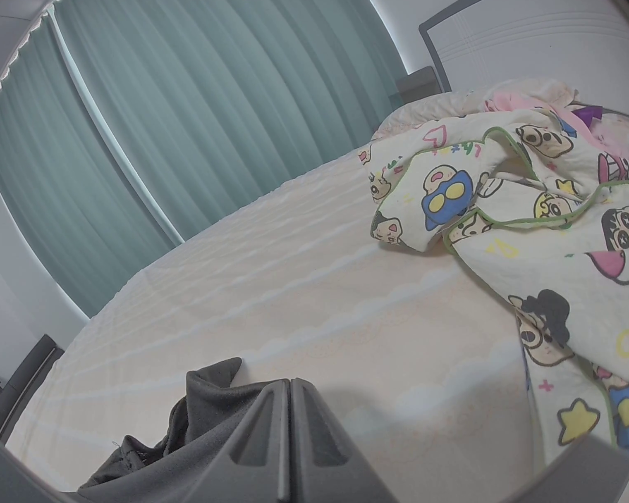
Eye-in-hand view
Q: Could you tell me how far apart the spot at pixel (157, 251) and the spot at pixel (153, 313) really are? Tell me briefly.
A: Close to 49.2 inches.
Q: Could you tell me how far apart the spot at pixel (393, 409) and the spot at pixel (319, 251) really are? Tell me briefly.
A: Close to 7.9 inches.
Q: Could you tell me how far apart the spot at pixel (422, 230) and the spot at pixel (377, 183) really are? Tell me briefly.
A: Close to 3.1 inches.
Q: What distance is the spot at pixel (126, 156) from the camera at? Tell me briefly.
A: It's roughly 39.1 inches from the lens.
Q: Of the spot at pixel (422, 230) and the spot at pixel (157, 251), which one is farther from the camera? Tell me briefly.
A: The spot at pixel (157, 251) is deeper.
